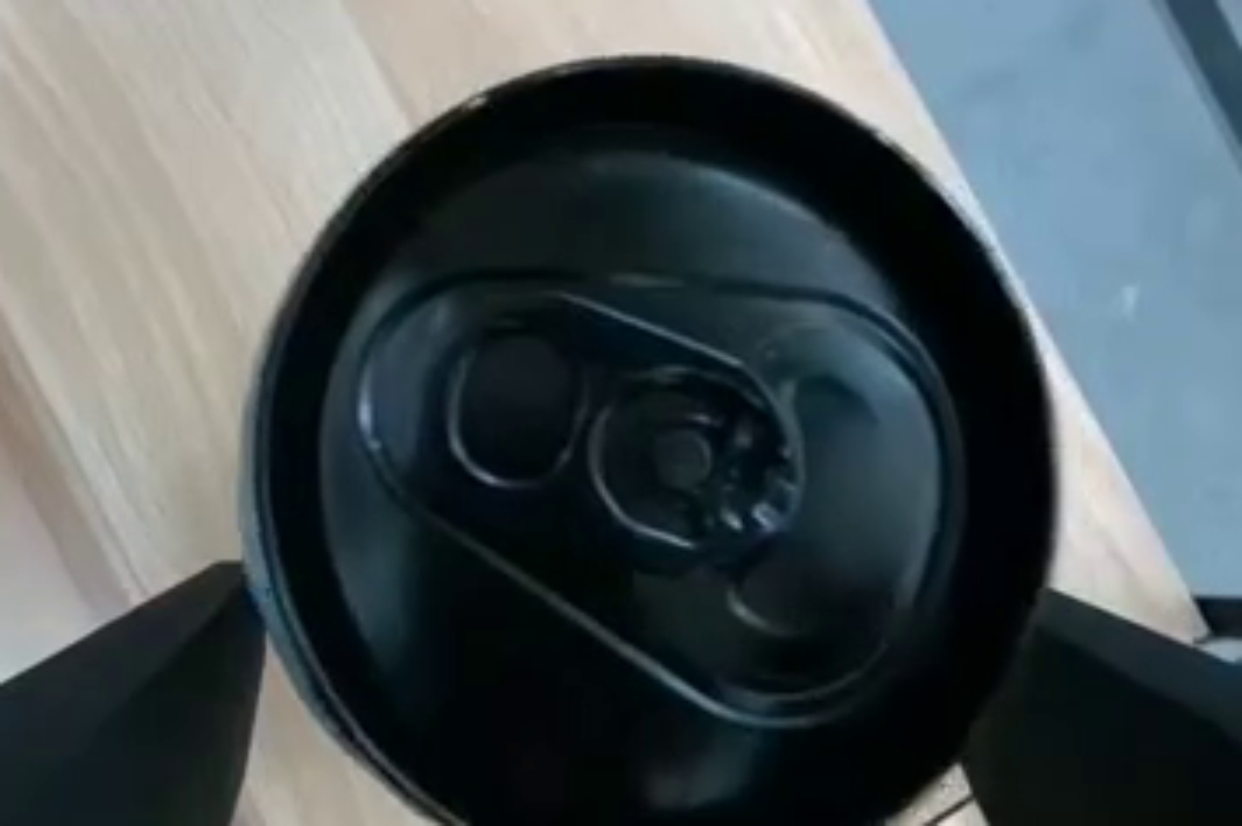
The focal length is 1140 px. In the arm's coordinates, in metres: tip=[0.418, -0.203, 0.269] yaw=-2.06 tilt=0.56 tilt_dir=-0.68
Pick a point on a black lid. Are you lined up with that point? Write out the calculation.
Black lid: pixel (645, 470)
Going straight down, the gripper lands at: (625, 620)
Gap right in the image ≈ -0.003 m
Gap up in the image ≈ 0.011 m
Image right, in the arm's axes = (cos(yaw), sin(yaw)) = (cos(-2.06), sin(-2.06)) = (-0.470, -0.883)
Image up, in the arm's axes = (-sin(yaw), cos(yaw)) = (0.883, -0.470)
Move = gap right × image right + gap up × image up = -0.003 × (-0.470, -0.883) + 0.011 × (0.883, -0.470) = (0.011, -0.003) m
New position = tip + move = (0.418, -0.203) + (0.011, -0.003) = (0.429, -0.206) m
Distance to move = √(0.011² + (-0.003)²) = 0.011 m
Lined up (within 0.02 m)? 0.011 < 0.02, so yes
